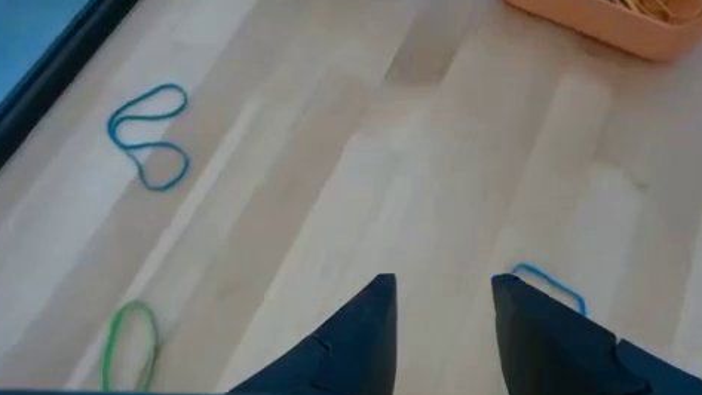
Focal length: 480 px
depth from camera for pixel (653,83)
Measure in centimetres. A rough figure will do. 40 centimetres
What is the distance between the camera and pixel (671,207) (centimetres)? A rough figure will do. 36 centimetres
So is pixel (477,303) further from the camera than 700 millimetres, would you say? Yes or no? No
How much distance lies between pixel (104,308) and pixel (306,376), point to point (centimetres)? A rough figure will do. 34 centimetres
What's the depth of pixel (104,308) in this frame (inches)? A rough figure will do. 14 inches
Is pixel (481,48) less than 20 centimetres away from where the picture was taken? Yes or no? No
